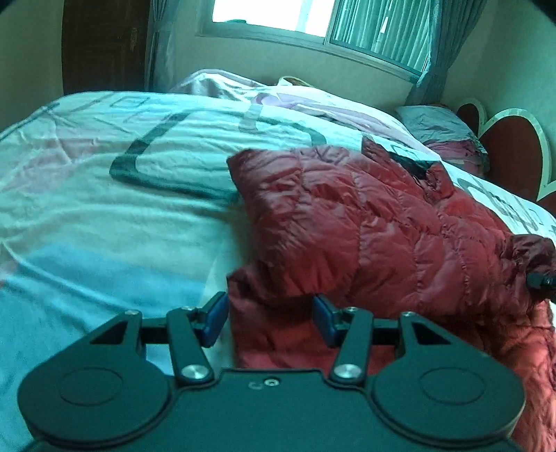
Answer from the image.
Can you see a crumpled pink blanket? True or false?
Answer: true
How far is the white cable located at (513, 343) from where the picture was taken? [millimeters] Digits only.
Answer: not visible
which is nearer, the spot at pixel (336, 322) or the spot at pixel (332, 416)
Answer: spot at pixel (332, 416)
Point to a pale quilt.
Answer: (121, 194)
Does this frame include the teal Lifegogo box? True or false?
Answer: false
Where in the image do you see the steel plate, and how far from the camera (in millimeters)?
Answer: steel plate not found
